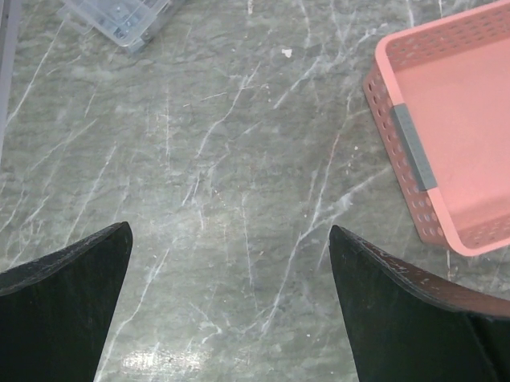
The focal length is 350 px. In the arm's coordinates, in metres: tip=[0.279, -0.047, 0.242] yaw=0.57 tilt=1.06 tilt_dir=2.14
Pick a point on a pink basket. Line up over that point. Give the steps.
Pink basket: pixel (475, 81)
Spot straight below the gripper: (235, 243)
Gap right in the image ~ 0.270 m
Gap up in the image ~ 0.186 m
Image right, in the arm's axes = (cos(yaw), sin(yaw)) = (cos(0.57), sin(0.57)) = (0.842, 0.540)
Image up, in the arm's axes = (-sin(yaw), cos(yaw)) = (-0.540, 0.842)
Move = gap right * image right + gap up * image up = 0.270 * (0.842, 0.540) + 0.186 * (-0.540, 0.842) = (0.127, 0.302) m
Goal = tip + move = (0.279, -0.047) + (0.127, 0.302) = (0.406, 0.255) m
Length of the move = sqrt(0.127**2 + 0.302**2) = 0.328 m
Lined up to begin with (within 0.02 m)? 0.328 >= 0.02, so no
